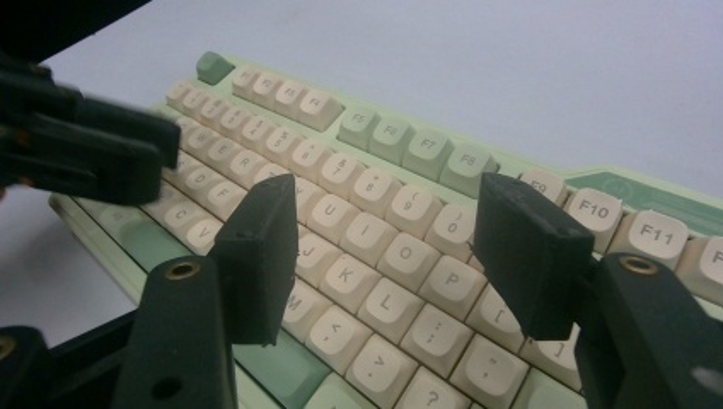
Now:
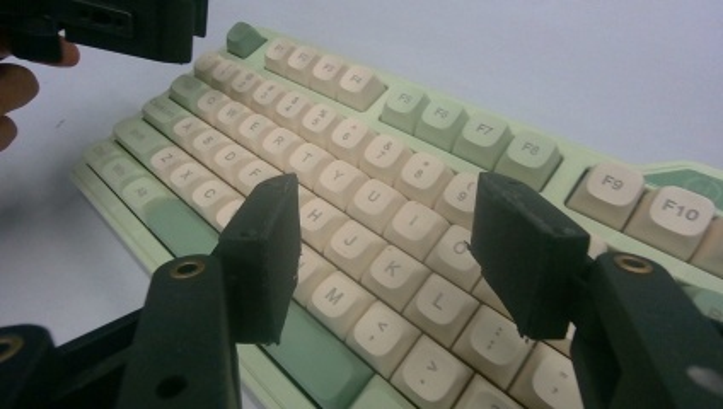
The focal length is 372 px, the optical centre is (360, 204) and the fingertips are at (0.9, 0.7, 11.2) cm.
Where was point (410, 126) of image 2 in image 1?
[364, 144]
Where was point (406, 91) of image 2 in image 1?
[359, 111]
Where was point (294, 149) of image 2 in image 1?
[258, 169]
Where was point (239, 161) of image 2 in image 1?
[208, 182]
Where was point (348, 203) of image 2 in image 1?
[308, 217]
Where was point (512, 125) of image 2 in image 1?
[452, 138]
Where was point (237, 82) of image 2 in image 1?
[206, 109]
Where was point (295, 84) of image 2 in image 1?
[261, 108]
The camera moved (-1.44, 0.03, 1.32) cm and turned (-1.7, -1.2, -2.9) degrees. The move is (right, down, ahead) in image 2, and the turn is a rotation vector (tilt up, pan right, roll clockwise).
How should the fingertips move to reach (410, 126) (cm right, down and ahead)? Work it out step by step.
In image 1: (364, 144)
Lens distortion: small
With the camera's turn undone = (364, 144) rotated by (1.7, 1.2, 2.9) degrees = (375, 133)
Parallax in x = 375 - 410 = -35 px
Pixels from centre = 375 - 360 = 15 px
Depth = (focal length × move right - pixels from centre × move ahead) / parallax = (372 × (-1.44) - 15 × 1.32) / (-35) = (-535.68 - 19.8) / (-35) = -555.48 / (-35) = 15.9 cm
Right of the camera = (x - centre x) × depth / focal length = (410 - 360) × 15.9 / 372 = 2.1 cm
Down from the camera = (y - centre y) × depth / focal length = (126 - 204) × 15.9 / 372 = -3.3 cm
Offset = (right, down, depth) - fingertips = (2.1, -3.3, 15.9) - (0.9, 0.7, 11.2) = (1.2, -4.0, 4.7) cm
Is that point where the fingertips would close? no
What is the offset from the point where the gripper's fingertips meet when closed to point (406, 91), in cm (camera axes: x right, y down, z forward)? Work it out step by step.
In image 1: (359, 111)
Lens distortion: small
With the camera's turn undone = (359, 111) rotated by (1.7, 1.2, 2.9) degrees = (372, 99)
Parallax in x = 372 - 406 = -34 px
Pixels from centre = 372 - 360 = 12 px
Depth = (focal length × move right - pixels from centre × move ahead) / parallax = (372 × (-1.44) - 12 × 1.32) / (-34) = (-535.68 - 15.84) / (-34) = -551.52 / (-34) = 16.2 cm
Right of the camera = (x - centre x) × depth / focal length = (406 - 360) × 16.2 / 372 = 2.0 cm
Down from the camera = (y - centre y) × depth / focal length = (91 - 204) × 16.2 / 372 = -4.9 cm
Offset = (right, down, depth) - fingertips = (2.0, -4.9, 16.2) - (0.9, 0.7, 11.2) = (1.1, -5.6, 5.0) cm
Is that point where the fingertips would close? no
